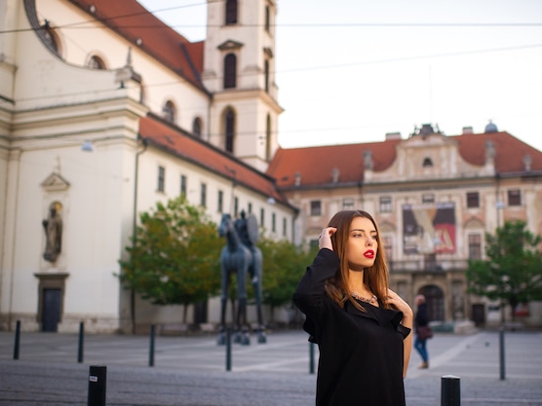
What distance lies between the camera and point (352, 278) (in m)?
3.38

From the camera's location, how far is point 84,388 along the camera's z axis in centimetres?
994

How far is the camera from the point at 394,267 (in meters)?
52.2

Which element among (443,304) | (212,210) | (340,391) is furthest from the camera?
(443,304)

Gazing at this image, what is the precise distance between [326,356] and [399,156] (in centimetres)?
5238

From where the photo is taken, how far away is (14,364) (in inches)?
535

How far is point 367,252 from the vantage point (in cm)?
333

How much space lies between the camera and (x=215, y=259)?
1240 inches

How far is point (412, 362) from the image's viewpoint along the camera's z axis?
1684cm

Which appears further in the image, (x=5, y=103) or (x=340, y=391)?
(x=5, y=103)

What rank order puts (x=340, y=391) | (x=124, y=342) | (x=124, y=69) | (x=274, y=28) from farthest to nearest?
(x=274, y=28) > (x=124, y=69) > (x=124, y=342) > (x=340, y=391)

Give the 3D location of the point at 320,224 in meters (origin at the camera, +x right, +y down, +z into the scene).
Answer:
(4.32, 1.88, 56.46)

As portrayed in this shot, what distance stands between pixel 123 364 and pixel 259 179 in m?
39.7

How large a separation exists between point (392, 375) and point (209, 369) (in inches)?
442

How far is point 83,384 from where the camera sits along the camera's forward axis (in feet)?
34.6

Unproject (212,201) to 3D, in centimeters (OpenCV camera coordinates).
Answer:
(-373, -13, 4158)

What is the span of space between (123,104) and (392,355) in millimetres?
30266

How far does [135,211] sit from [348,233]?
29991 mm

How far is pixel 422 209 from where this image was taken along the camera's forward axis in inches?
2074

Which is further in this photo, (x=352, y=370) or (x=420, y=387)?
(x=420, y=387)

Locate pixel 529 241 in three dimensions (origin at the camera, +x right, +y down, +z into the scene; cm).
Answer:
(1873, 282, 4626)

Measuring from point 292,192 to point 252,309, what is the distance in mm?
14338

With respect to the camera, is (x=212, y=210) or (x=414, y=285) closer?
(x=212, y=210)
